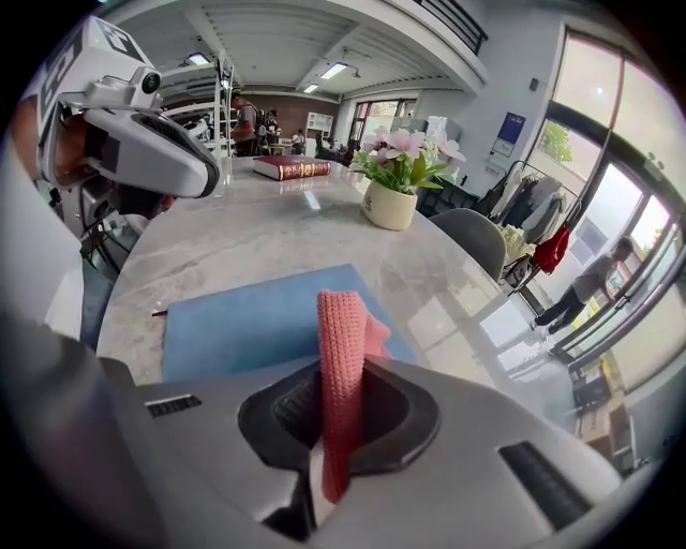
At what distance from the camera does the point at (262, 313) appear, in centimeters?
~13.8 centimeters.
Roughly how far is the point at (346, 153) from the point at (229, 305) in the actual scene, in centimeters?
~572.0 centimeters.
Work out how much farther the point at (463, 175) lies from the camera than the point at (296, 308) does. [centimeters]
~190.6 centimeters.
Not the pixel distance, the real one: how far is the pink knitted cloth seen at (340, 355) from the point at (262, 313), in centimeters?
~10.0 centimeters.
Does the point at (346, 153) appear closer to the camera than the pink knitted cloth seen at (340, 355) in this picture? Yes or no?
No.
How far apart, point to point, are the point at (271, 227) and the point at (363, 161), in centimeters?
~19.9 centimeters.
